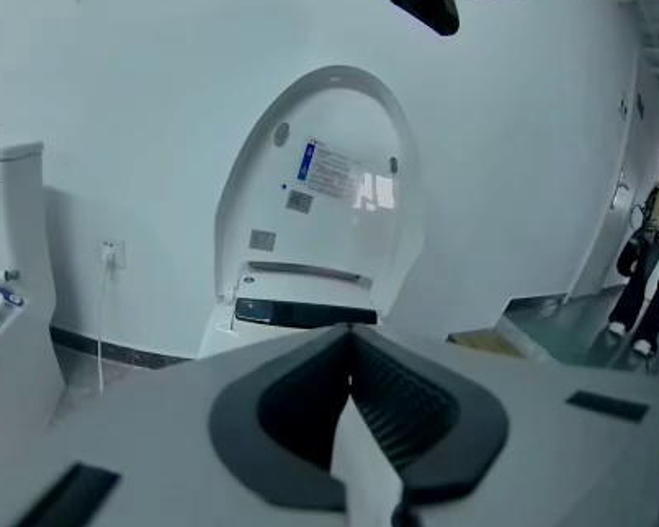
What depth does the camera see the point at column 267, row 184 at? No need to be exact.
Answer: The point at column 267, row 184 is at a depth of 467 mm.
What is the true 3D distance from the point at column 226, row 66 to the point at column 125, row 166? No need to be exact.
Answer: The segment joining the point at column 226, row 66 and the point at column 125, row 166 has a length of 329 mm.
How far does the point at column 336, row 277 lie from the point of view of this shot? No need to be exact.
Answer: The camera sees the point at column 336, row 277 at a depth of 628 mm.
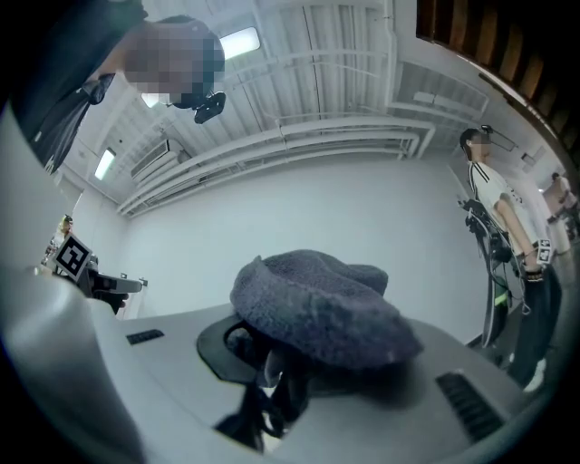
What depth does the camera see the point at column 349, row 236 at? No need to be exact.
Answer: The point at column 349, row 236 is at a depth of 1087 mm.
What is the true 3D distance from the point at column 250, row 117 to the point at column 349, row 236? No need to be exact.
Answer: The segment joining the point at column 250, row 117 and the point at column 349, row 236 has a length of 1634 mm.
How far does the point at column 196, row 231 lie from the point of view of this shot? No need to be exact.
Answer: The camera sees the point at column 196, row 231 at a depth of 1472 mm.
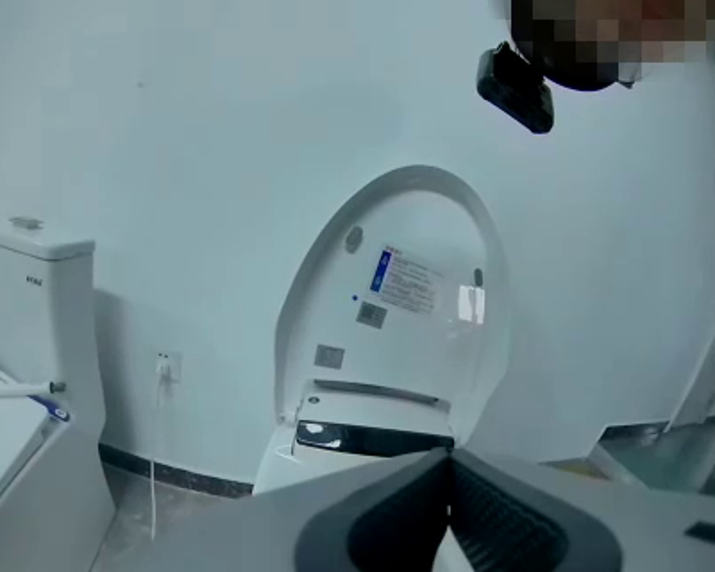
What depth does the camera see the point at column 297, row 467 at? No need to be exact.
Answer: The point at column 297, row 467 is at a depth of 397 mm.
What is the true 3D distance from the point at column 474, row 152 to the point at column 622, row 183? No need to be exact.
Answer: The segment joining the point at column 474, row 152 and the point at column 622, row 183 has a length of 529 mm.
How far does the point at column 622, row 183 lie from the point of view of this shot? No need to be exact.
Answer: The camera sees the point at column 622, row 183 at a depth of 543 mm.
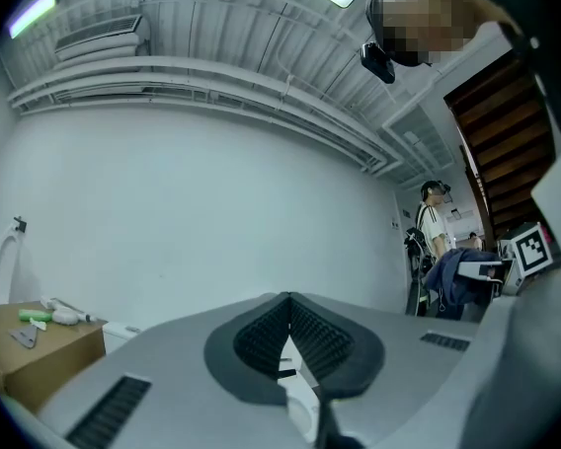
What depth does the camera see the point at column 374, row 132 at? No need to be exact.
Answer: The point at column 374, row 132 is at a depth of 1396 mm.
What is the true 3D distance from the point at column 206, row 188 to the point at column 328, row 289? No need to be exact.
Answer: The segment joining the point at column 206, row 188 and the point at column 328, row 289 has a length of 1251 mm.
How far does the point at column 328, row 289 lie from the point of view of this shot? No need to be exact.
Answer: The camera sees the point at column 328, row 289 at a depth of 1171 mm.
